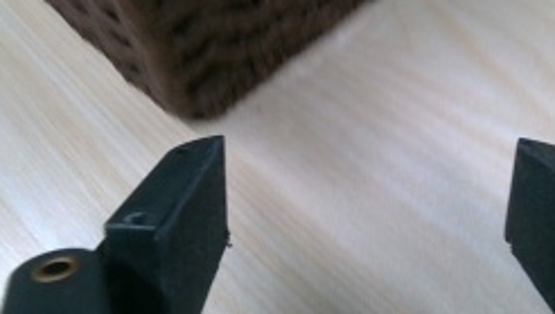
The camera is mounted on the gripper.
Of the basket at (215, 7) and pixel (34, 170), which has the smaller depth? The basket at (215, 7).
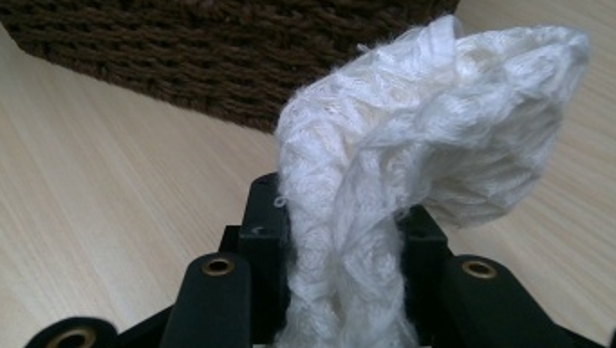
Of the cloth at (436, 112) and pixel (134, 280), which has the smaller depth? The cloth at (436, 112).
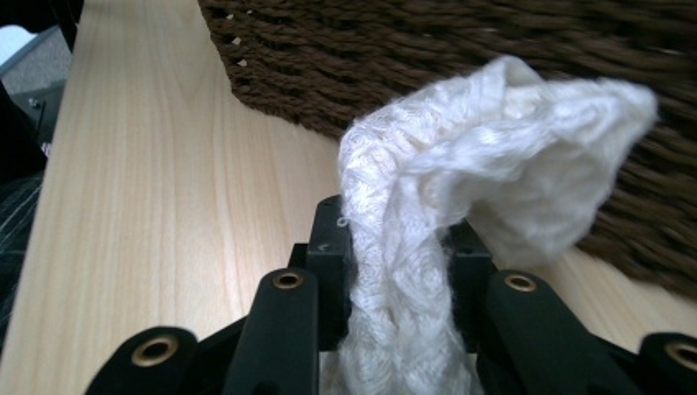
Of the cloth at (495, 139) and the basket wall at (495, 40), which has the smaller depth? The cloth.
